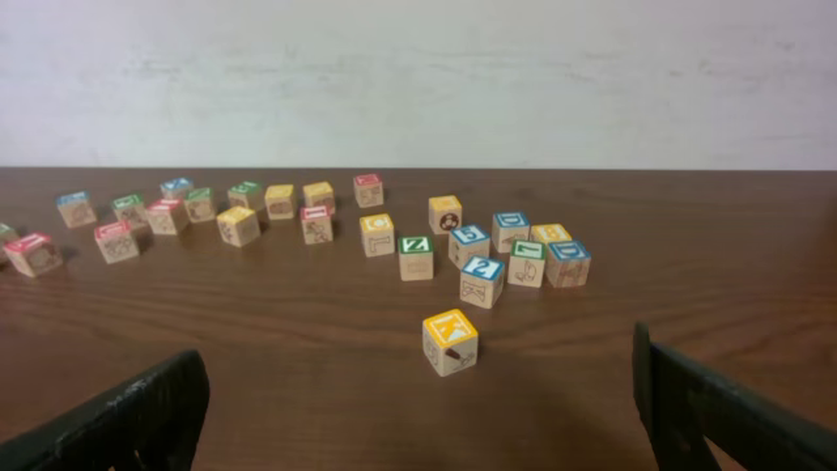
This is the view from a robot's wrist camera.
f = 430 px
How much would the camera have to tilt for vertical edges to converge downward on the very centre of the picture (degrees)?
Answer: about 58 degrees
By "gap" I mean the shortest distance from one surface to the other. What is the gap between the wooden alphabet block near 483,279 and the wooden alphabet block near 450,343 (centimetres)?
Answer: about 5 cm
